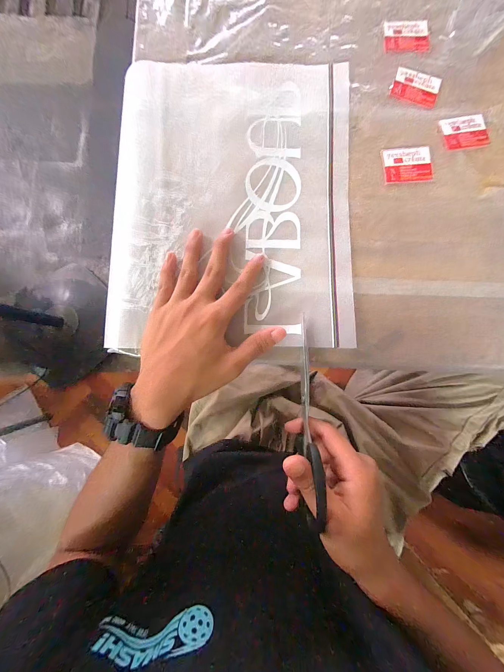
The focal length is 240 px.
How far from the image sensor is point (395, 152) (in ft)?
0.875

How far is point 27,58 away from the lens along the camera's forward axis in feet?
3.747

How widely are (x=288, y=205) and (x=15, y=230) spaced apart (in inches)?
54.47

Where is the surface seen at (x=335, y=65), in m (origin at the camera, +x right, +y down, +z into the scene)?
(0.094, -0.303, 0.271)

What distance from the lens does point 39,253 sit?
1.084 meters

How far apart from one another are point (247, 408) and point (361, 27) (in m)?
0.536

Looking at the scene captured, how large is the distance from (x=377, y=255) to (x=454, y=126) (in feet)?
0.569

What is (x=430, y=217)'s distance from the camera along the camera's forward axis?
0.265 meters

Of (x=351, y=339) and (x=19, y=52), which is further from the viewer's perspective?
(x=19, y=52)

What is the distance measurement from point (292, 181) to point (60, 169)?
131.6 cm

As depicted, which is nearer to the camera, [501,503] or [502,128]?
[502,128]

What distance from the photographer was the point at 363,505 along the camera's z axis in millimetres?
189

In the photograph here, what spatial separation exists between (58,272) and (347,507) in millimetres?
1382

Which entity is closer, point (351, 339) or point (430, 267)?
point (351, 339)

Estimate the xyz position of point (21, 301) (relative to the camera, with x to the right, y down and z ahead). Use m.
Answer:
(-0.957, -0.144, 1.006)

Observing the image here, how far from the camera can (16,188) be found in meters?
1.088

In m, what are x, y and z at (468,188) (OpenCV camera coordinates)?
(0.242, -0.165, 0.271)

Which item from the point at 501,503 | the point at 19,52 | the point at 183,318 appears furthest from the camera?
the point at 19,52

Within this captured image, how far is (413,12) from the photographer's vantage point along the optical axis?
0.285 metres

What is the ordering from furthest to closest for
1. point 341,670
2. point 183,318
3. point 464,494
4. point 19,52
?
point 19,52 > point 464,494 > point 341,670 > point 183,318

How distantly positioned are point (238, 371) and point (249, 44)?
1.195 feet

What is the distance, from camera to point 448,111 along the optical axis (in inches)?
10.80

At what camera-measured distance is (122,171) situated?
26.9 centimetres
